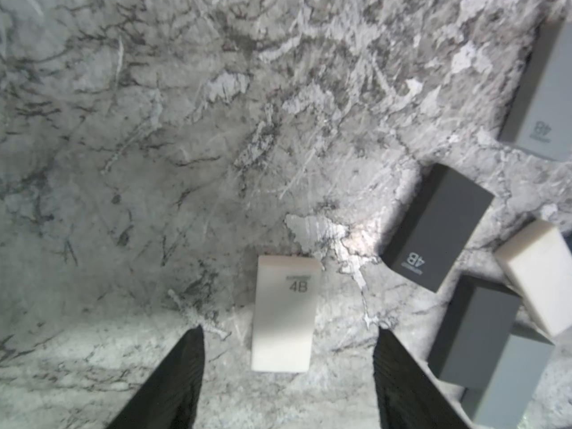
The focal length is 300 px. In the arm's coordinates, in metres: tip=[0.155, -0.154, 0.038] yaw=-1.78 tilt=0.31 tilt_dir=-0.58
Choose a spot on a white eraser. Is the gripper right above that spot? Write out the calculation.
White eraser: pixel (283, 314)
Where the gripper would land: (277, 302)
Offset right in the image ≈ 0.003 m
Offset up in the image ≈ -0.004 m
Image right, in the arm's axes = (cos(yaw), sin(yaw)) = (cos(-1.78), sin(-1.78)) = (-0.208, -0.978)
Image up, in the arm's axes = (-sin(yaw), cos(yaw)) = (0.978, -0.208)
Move = offset right × image right + offset up × image up = 0.003 × (-0.208, -0.978) + (-0.004) × (0.978, -0.208) = (-0.005, -0.002) m
New position = tip + move = (0.155, -0.154) + (-0.005, -0.002) = (0.150, -0.156) m
Length of the move = √((-0.005)² + (-0.002)²) = 0.005 m
Lined up (within 0.02 m)? 0.005 < 0.02, so yes
